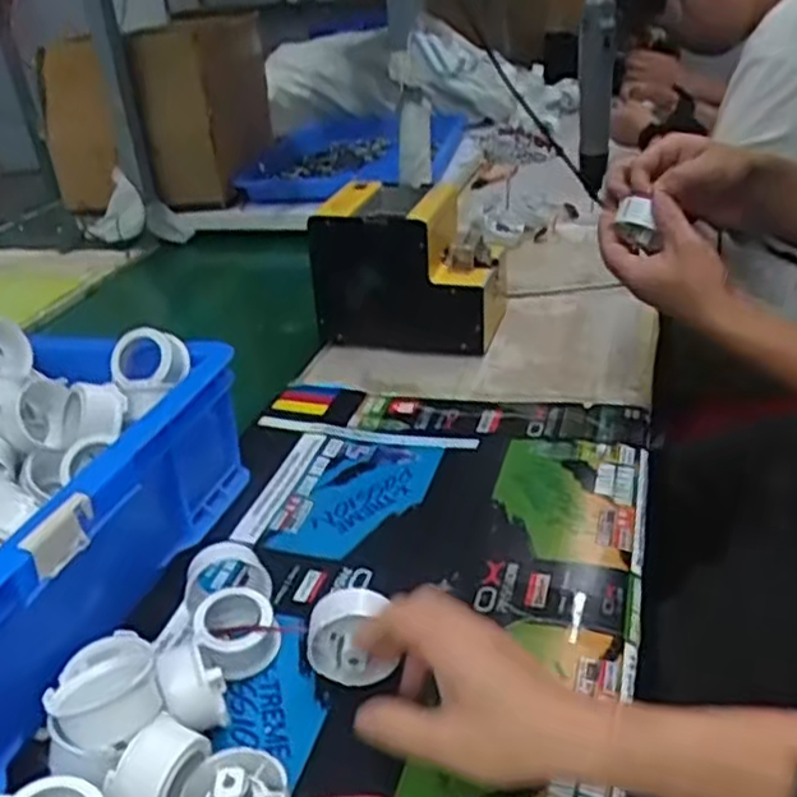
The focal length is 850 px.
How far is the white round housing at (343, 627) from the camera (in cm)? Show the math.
Opposite edges: (352, 587), (352, 687)
Physical size ≈ 5.9 cm
Size in the image = 687 - 587 = 100 px
Depth = focal length * physical size / size in the image = 850 * 5.9 / 100 = 50.1 cm
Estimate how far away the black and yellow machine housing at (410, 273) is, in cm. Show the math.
Opposite edges: (309, 268), (505, 268)
Physical size ≈ 21.0 cm
Size in the image = 505 - 309 = 196 px
Depth = focal length * physical size / size in the image = 850 * 21.0 / 196 = 91.1 cm
